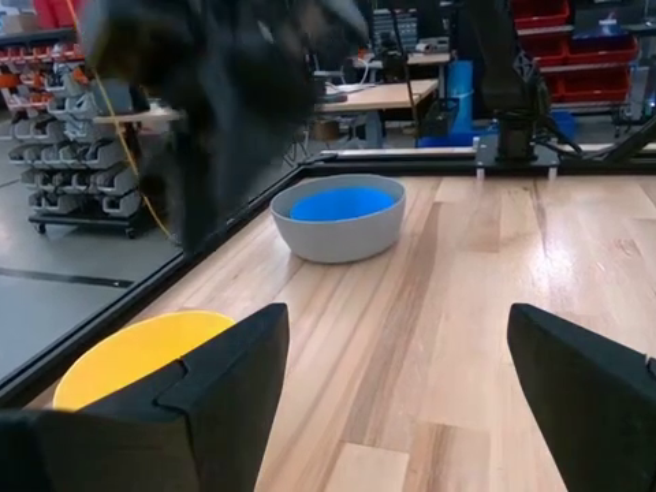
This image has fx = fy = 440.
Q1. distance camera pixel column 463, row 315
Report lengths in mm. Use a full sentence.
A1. The z-distance from the camera to pixel column 463, row 315 is 376mm.

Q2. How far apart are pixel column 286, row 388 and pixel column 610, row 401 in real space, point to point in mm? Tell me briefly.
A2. Straight-line distance, pixel column 286, row 388 to pixel column 610, row 401: 283mm.

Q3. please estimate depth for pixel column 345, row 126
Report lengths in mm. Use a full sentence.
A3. The photo places pixel column 345, row 126 at a depth of 3639mm.

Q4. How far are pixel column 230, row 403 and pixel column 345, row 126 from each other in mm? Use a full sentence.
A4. The distance from pixel column 230, row 403 to pixel column 345, row 126 is 3709mm.

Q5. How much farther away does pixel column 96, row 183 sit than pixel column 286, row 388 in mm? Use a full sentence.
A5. The depth gap between pixel column 286, row 388 and the farther pixel column 96, row 183 is 2435mm.

